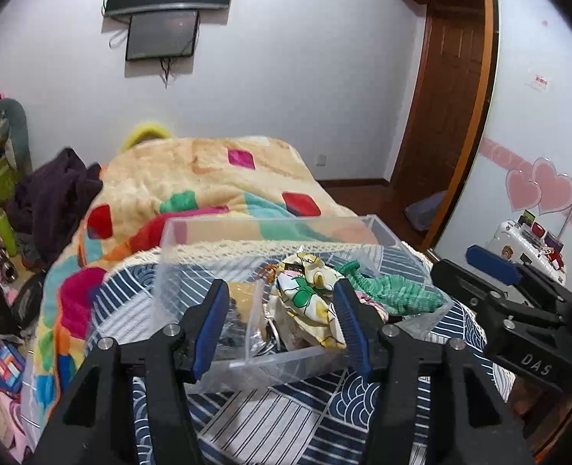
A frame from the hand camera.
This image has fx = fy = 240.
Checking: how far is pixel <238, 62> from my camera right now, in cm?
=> 114.2 centimetres, roughly.
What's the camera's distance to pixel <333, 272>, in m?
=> It's about 0.183 metres away.
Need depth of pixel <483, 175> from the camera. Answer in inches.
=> The depth is 35.9 inches.
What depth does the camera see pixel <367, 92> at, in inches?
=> It's about 64.0 inches away.
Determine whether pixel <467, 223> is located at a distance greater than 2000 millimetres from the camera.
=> no
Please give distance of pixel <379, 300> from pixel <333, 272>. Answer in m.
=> Close to 0.046 metres.
